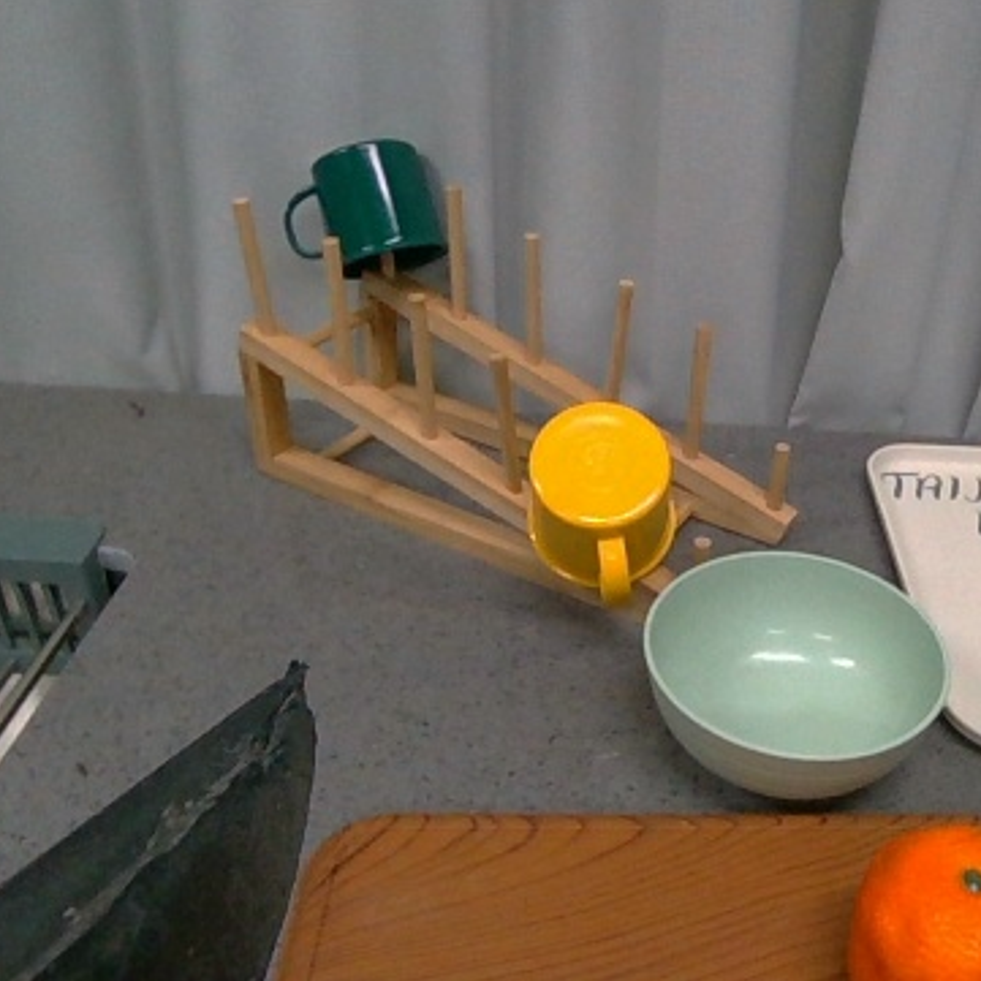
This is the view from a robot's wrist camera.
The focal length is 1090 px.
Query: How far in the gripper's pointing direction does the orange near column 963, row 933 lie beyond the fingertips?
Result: ~15.3 centimetres
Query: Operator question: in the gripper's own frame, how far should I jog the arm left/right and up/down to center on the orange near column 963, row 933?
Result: 8.7 centimetres to the right, 21.8 centimetres down
